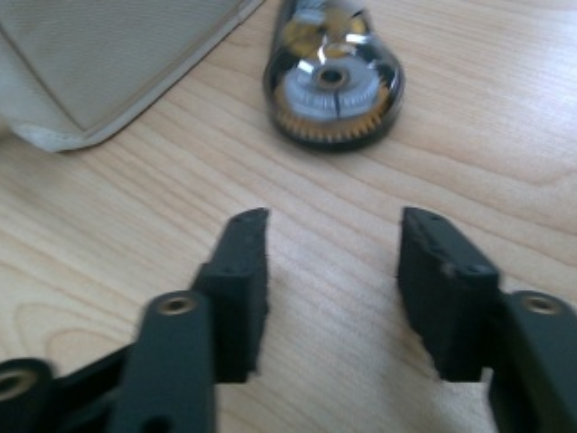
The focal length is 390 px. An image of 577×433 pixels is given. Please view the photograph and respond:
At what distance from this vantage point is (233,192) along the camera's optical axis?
131 millimetres

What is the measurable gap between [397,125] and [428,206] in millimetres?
35

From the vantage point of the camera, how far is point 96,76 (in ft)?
0.420

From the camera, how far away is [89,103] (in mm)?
131

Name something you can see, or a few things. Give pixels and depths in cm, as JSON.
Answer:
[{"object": "dispenser", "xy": [332, 85], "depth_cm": 12.4}]

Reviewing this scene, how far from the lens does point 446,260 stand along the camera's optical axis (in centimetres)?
7.0

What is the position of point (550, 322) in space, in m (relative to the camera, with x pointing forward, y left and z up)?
(0.061, -0.042, -0.017)

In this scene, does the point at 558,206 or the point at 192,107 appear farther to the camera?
the point at 192,107

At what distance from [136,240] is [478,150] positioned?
0.381 feet

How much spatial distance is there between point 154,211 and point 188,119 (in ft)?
0.136

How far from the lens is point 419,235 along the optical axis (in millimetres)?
81

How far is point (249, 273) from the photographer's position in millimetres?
69

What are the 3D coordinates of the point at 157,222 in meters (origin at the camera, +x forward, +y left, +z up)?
(0.128, 0.042, -0.002)

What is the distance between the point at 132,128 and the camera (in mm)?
151

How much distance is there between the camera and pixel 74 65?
120mm

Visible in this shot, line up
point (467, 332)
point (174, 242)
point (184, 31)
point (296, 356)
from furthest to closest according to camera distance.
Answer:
point (184, 31) → point (174, 242) → point (296, 356) → point (467, 332)

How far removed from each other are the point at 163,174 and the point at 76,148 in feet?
0.114

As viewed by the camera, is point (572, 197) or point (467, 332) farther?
point (572, 197)
